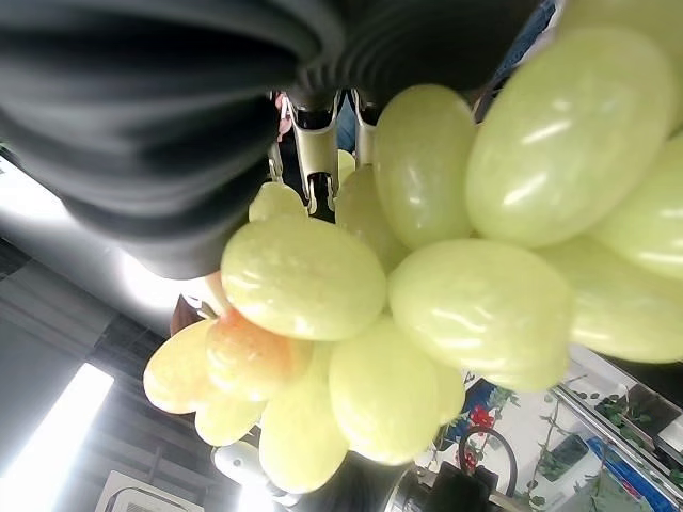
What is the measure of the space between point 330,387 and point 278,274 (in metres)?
0.035

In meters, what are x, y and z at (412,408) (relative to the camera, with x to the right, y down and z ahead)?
(0.019, 0.030, 0.075)

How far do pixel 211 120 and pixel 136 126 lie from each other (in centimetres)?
1.1

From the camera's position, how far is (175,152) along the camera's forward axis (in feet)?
0.170

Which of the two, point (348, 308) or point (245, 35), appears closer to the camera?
point (245, 35)

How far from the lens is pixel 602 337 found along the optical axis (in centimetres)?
6.1

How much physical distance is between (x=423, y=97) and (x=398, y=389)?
6.1 cm

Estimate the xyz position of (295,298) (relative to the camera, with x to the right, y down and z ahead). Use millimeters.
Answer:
(-6, 5, 65)

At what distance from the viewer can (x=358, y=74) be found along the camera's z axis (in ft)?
0.231

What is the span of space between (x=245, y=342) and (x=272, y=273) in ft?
0.076

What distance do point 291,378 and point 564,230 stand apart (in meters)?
0.066

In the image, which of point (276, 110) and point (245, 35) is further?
point (276, 110)

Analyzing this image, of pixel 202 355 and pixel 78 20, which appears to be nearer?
pixel 78 20

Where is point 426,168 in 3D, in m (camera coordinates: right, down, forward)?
(0.019, -0.020, 0.064)

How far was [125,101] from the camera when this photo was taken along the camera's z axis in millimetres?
43

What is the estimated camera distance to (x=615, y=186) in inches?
1.94

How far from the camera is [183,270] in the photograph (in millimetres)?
74

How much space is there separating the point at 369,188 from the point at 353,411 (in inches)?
2.20

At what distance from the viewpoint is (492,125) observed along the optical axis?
0.057 metres

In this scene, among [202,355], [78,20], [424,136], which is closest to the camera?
[78,20]

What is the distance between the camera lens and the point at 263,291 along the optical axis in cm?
6.5

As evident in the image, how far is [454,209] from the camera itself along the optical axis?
2.57 inches

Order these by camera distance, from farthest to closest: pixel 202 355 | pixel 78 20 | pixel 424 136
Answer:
pixel 202 355, pixel 424 136, pixel 78 20
